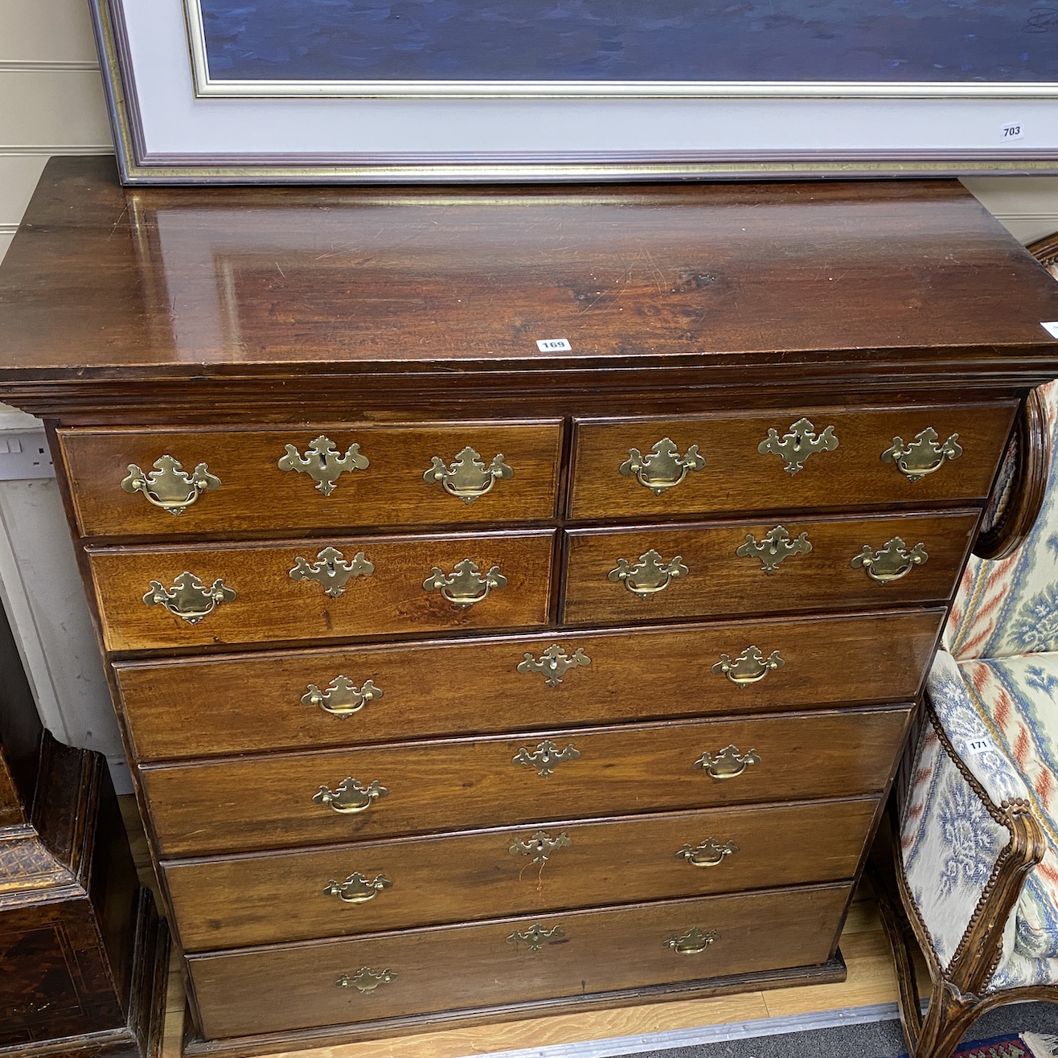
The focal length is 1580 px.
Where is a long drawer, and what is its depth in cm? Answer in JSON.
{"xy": [518, 683], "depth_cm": 178.9}
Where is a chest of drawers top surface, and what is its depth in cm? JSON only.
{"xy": [502, 291], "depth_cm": 161.3}
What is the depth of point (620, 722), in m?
1.870
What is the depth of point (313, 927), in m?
1.988
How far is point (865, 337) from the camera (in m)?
1.578
